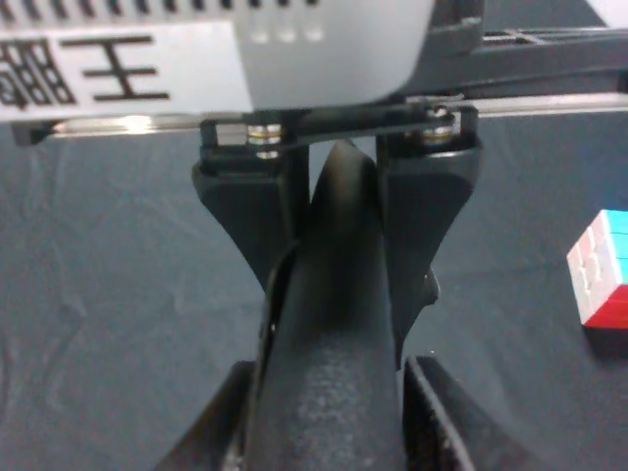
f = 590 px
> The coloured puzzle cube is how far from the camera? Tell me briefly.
Close to 36 centimeters.
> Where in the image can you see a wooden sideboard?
I don't see the wooden sideboard anywhere in the frame.
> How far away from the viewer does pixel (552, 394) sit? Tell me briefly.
37 centimeters or so.
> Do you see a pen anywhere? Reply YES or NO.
NO
